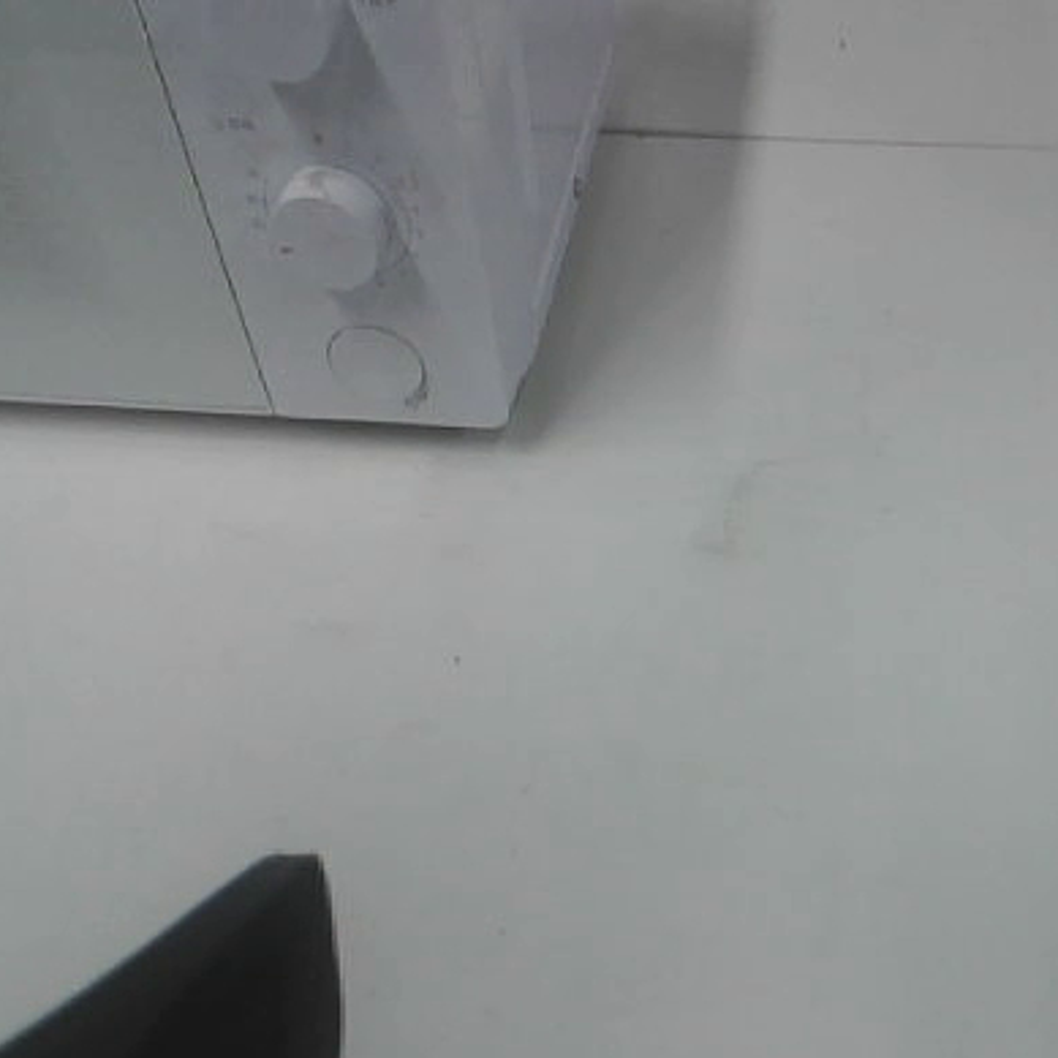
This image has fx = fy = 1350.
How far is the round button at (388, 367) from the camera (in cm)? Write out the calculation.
Real size ≈ 3.5 cm
Endpoints: (330, 367), (422, 367)
Size in the image = 422 − 330 = 92 px
Distance from the camera = focal length × real size / size in the image = 1350 × 3.5 / 92 = 51.4 cm
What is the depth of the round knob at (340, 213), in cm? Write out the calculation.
Real size ≈ 3.7 cm
Endpoints: (308, 278), (358, 178)
Size in the image = √((358 − 308)² + (278 − 178)²) = 112 px
Distance from the camera = focal length × real size / size in the image = 1350 × 3.7 / 112 = 44.6 cm
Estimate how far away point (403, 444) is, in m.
0.55
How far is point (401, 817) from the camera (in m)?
0.43
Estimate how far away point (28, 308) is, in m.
0.50
